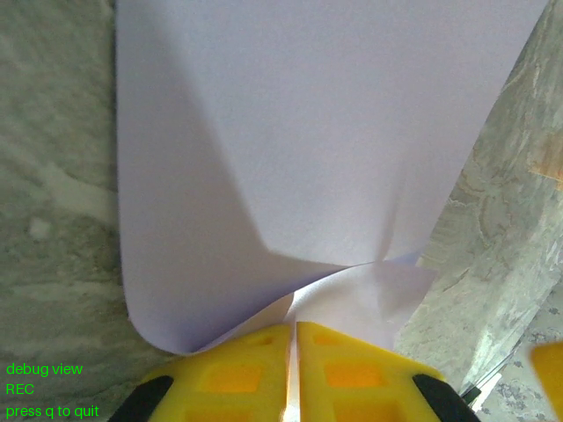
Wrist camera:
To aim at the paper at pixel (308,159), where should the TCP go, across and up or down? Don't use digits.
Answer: Right: zero centimetres / up: five centimetres
